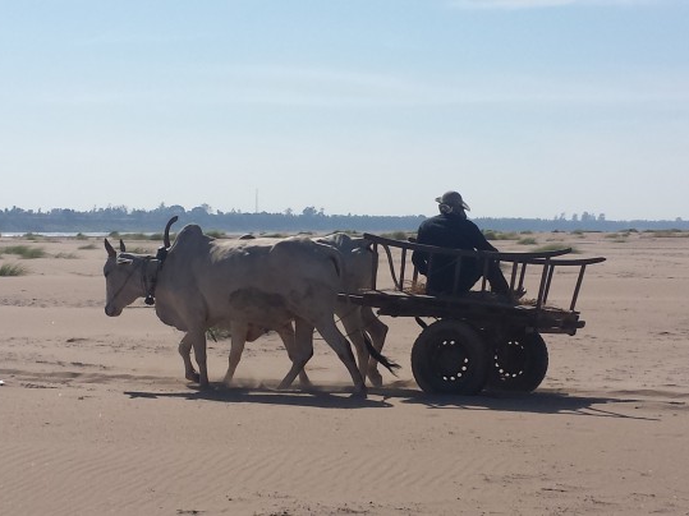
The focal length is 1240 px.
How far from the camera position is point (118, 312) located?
51.5ft

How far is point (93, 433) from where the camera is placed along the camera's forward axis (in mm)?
10790

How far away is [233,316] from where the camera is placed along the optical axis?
14.4 metres

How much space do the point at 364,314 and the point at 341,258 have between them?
0.98 m

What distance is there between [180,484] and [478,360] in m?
4.77

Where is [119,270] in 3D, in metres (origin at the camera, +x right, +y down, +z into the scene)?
(-2.83, 0.15, 15.54)

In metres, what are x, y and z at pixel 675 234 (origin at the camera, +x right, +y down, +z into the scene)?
(21.28, -1.52, 80.34)

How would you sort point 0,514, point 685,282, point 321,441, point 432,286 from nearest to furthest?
point 0,514
point 321,441
point 432,286
point 685,282

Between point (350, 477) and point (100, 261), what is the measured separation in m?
31.5

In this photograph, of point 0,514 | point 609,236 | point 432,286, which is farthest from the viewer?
point 609,236

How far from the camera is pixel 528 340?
45.6 feet

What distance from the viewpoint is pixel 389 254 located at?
14026mm

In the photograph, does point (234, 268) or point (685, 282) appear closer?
point (234, 268)

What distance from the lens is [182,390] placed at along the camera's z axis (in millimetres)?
14136

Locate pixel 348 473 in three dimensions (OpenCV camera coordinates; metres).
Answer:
(0.03, 1.65, 9.51)

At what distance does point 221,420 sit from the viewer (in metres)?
11.5

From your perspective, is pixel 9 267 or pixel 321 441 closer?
pixel 321 441

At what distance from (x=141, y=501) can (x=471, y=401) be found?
493 cm

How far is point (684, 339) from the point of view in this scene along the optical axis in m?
19.4

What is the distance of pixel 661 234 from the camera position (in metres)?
78.5

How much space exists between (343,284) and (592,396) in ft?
10.5

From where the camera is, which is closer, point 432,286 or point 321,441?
point 321,441

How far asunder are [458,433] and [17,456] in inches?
148
